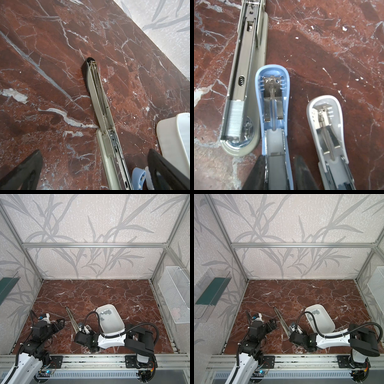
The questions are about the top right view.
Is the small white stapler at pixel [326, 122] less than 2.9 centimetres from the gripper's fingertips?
no
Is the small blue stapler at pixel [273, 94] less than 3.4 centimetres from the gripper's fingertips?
no
